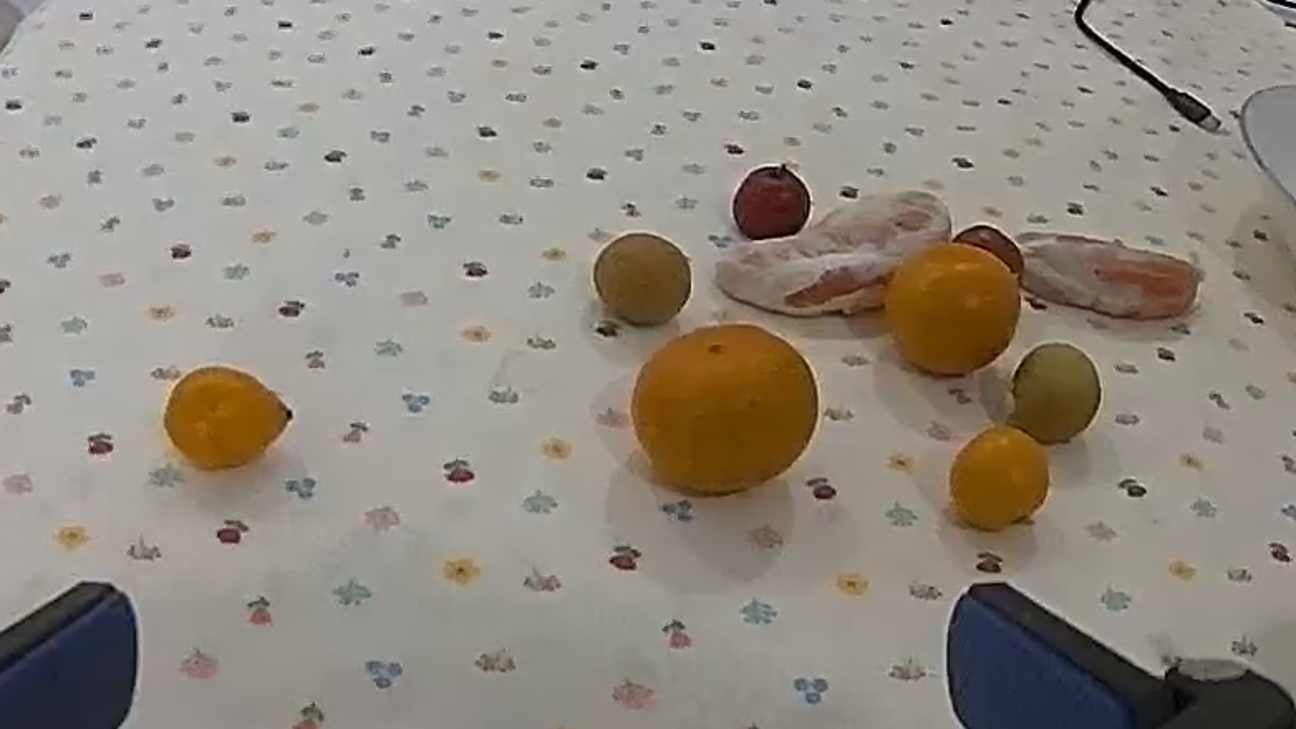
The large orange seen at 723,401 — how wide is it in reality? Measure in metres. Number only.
0.043

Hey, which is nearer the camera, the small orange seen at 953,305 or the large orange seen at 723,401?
large orange

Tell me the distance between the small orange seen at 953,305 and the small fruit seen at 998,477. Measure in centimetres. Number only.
5.9

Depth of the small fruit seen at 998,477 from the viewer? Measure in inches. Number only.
11.1

